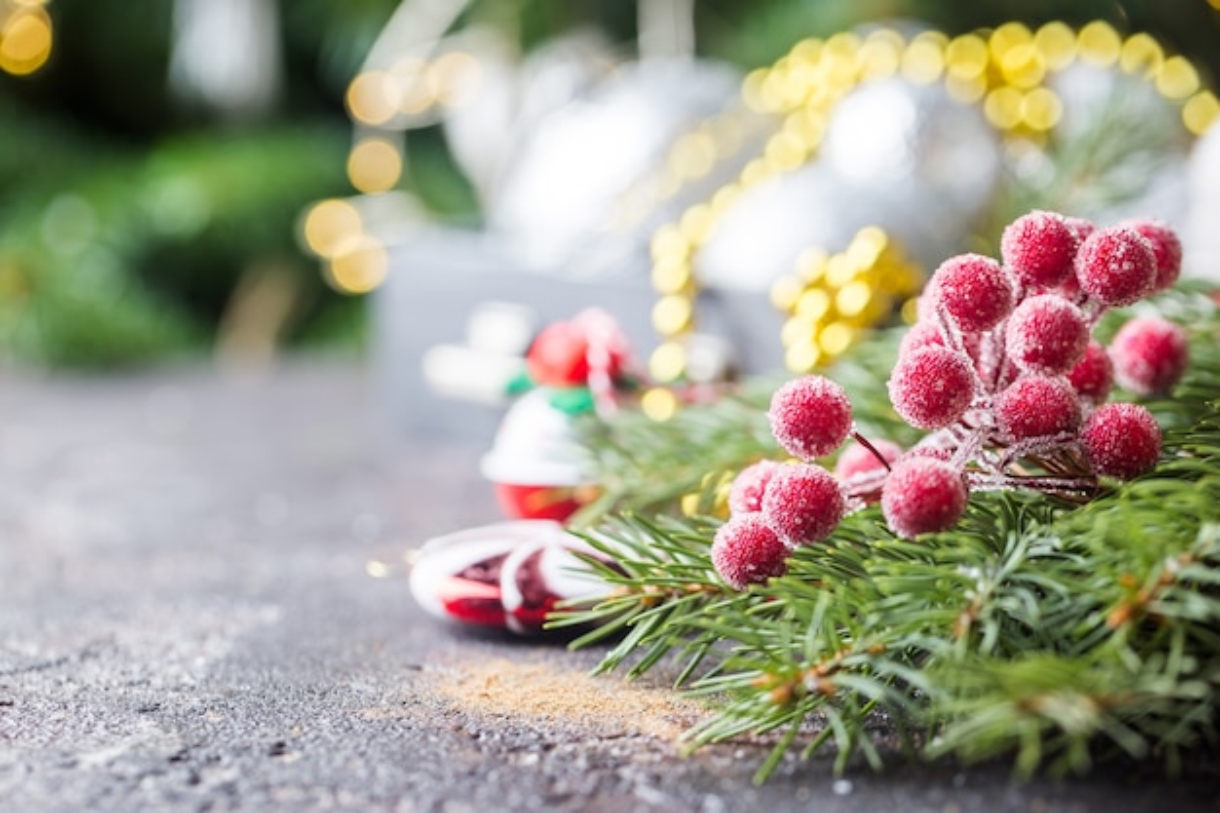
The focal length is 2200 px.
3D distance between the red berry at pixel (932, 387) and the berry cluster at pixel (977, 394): 1.1cm
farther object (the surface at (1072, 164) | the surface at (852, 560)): The surface at (1072, 164)
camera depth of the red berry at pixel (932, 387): 30.5cm
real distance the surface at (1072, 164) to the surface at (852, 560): 14.9cm
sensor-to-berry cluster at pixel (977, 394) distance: 31.3cm
